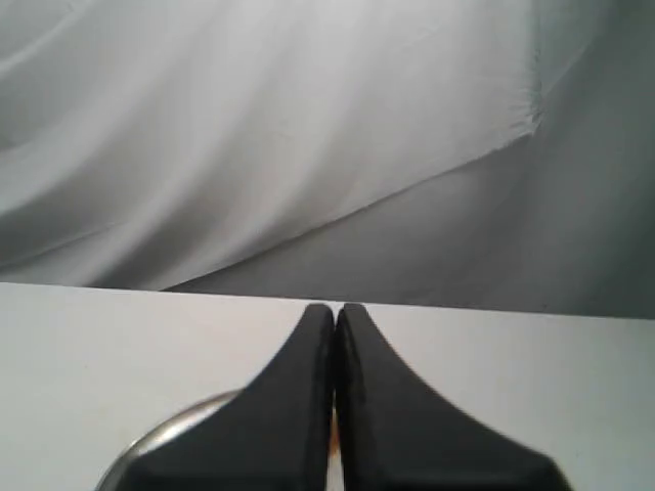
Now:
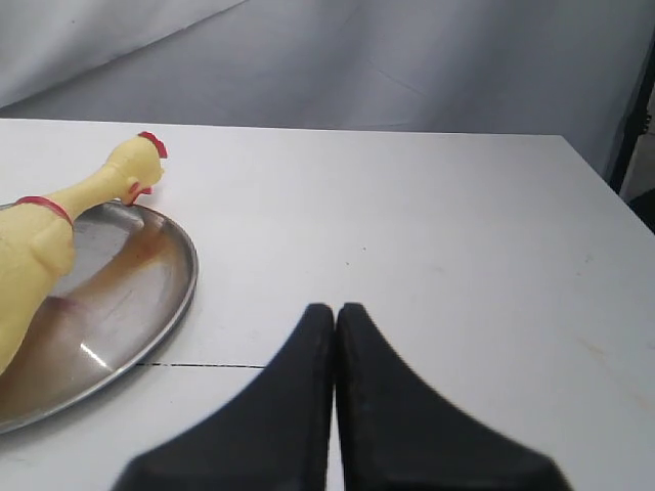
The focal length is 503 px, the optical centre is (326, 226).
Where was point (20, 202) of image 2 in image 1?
hidden
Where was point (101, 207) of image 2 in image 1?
hidden
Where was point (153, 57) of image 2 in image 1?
[338, 230]
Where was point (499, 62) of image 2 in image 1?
out of view
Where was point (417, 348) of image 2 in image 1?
out of view
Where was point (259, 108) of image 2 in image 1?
[429, 272]
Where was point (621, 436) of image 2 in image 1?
out of view
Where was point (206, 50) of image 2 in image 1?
[383, 223]
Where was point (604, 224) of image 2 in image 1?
out of view
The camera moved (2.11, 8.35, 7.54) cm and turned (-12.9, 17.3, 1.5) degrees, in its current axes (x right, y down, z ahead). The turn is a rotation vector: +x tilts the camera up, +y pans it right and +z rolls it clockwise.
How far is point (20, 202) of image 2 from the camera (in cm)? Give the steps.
Match in image 1: hidden, so can't triangulate
Depth by eye ≈ 37.2 cm
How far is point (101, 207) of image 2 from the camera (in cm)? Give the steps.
Match in image 1: hidden, so can't triangulate
Depth by eye ≈ 48.9 cm
